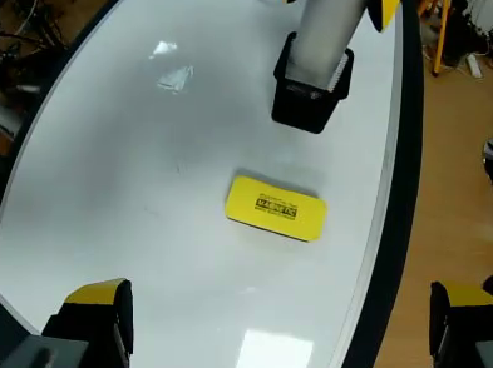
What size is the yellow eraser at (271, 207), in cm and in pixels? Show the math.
True size ≈ 10.9 cm
Edges: (228, 194), (323, 223)
Apparent size = √((323 - 228)² + (223 - 194)²) = 99 px
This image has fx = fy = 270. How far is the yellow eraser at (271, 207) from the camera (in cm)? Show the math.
Distance from the camera = focal length · true size / apparent size = 270 · 10.9 / 99 = 29.7 cm
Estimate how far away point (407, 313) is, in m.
1.03
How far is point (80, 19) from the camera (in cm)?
129.3
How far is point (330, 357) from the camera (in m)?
0.27
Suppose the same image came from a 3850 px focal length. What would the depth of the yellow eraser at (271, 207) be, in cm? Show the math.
Distance from the camera = focal length · true size / apparent size = 3850 · 10.9 / 99 = 423.9 cm
